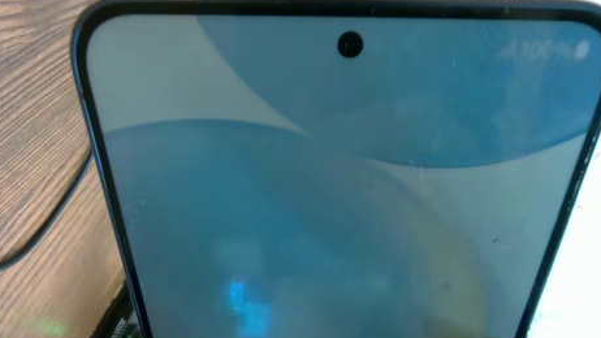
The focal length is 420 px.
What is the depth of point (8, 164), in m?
0.258
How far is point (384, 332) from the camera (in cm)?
8.3
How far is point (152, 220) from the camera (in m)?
0.071
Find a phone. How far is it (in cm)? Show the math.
Pixel: (344, 138)
Opposite edges: (113, 222), (565, 222)
Span in the image = 565 - 113 = 452 px
True span: about 7.6 cm
Distance from the camera = focal length * true span / span in the image = 420 * 7.6 / 452 = 7.1 cm
